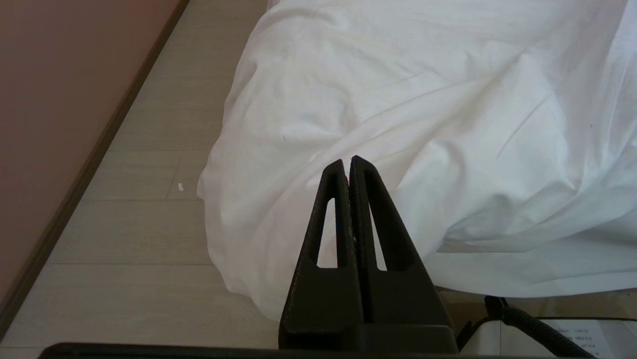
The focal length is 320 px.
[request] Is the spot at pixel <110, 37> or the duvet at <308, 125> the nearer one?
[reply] The duvet at <308, 125>
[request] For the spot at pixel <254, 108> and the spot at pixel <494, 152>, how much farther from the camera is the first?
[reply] 16.0cm
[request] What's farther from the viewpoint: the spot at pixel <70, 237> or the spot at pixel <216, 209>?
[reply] The spot at pixel <70, 237>
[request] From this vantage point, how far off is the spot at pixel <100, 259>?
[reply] 87.3cm
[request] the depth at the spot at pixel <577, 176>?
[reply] 17.6cm
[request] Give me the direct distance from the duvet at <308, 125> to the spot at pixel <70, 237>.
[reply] 95.1cm
